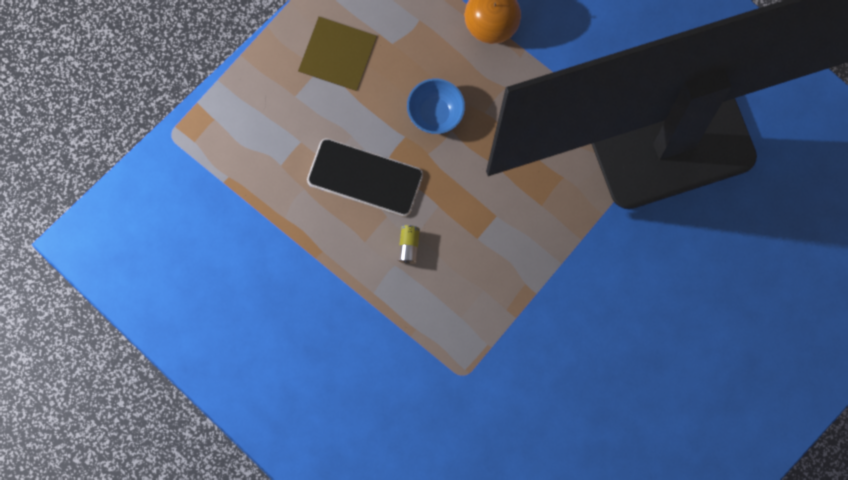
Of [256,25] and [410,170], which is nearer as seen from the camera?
[410,170]

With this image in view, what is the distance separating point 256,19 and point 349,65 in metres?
0.799

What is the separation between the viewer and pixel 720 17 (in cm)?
274.7

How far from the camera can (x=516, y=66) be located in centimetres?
271.7

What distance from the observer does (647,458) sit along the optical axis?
2.582m

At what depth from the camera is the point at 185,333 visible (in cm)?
260.3

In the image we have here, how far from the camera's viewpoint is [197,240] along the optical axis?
263.6 cm

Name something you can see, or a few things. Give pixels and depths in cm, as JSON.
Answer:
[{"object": "tile", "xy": [337, 53], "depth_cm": 271.0}, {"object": "bowl", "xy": [435, 106], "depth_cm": 269.3}]

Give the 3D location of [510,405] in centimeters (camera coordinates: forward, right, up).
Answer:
(259.4, 11.9, -22.8)

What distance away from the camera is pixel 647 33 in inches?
107.74

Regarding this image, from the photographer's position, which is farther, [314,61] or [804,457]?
[804,457]

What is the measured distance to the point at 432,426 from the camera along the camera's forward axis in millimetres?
2583

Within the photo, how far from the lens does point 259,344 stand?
2603mm

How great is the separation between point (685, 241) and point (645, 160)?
12.9 centimetres

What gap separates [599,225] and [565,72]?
0.480 meters

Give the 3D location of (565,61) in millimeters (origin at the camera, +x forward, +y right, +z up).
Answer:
(2721, 205, 258)

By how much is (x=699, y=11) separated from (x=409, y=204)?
519mm
